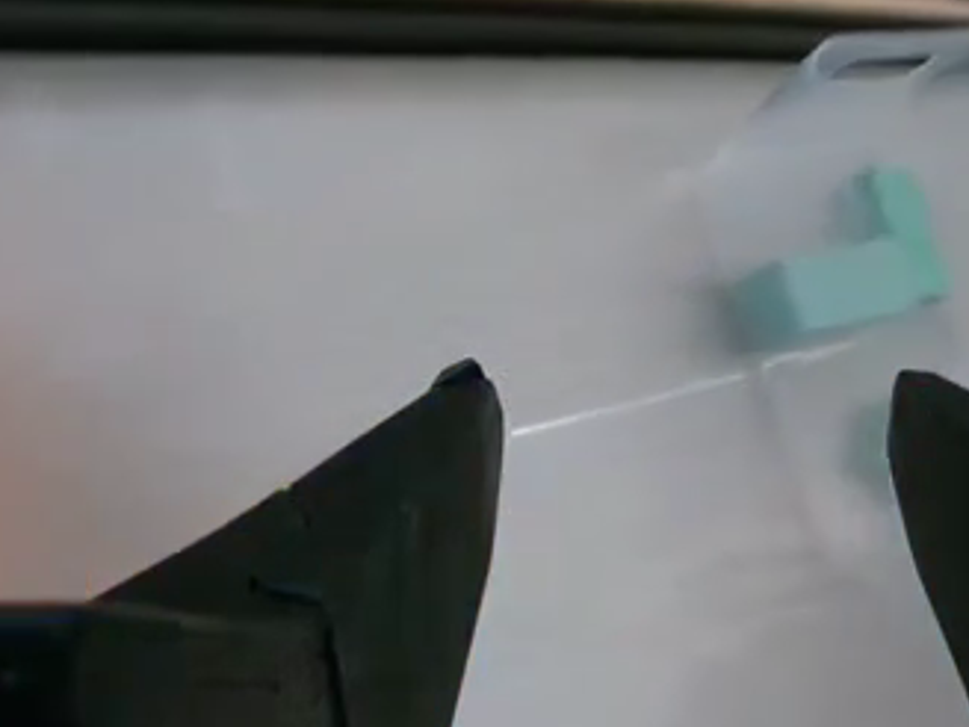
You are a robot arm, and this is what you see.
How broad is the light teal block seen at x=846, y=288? Approx. 0.029 meters
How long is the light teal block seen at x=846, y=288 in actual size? Approx. 0.073 meters
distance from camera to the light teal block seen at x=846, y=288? Approx. 0.357 meters
